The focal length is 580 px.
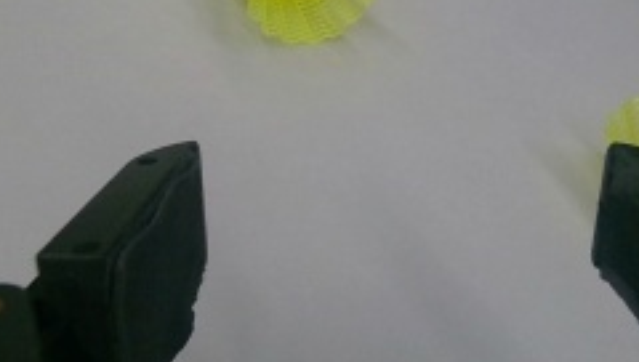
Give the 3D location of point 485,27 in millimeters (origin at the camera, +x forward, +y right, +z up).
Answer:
(304, 90, 83)

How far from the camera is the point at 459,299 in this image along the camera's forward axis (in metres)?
0.20

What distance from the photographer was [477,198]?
0.740 ft

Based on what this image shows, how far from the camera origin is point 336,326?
18.0 cm

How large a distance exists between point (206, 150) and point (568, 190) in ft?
0.49

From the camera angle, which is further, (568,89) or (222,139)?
(568,89)

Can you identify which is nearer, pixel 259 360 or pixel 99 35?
pixel 259 360

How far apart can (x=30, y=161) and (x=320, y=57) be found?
0.12 m

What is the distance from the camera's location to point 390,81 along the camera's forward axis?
25.8 centimetres

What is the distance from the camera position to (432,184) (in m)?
0.23

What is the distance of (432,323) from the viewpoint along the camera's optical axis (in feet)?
0.61

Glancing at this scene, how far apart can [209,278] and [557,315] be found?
0.391 ft

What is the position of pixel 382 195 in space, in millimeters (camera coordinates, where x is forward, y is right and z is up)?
(215, 24, -5)

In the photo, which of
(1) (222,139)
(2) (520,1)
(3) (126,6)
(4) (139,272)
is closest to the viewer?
(4) (139,272)

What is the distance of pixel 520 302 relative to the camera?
0.657ft

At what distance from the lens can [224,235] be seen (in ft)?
0.63

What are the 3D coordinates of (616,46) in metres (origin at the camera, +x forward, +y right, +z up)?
(0.325, 0.174, 0.079)

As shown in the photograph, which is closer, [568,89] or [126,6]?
[126,6]

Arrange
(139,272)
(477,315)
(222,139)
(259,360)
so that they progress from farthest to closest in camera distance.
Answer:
(222,139) → (477,315) → (259,360) → (139,272)

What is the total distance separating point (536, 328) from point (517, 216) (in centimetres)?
4.7

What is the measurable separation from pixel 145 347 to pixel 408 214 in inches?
5.87

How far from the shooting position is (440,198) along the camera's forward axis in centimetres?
22.1

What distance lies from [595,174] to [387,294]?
4.86 inches
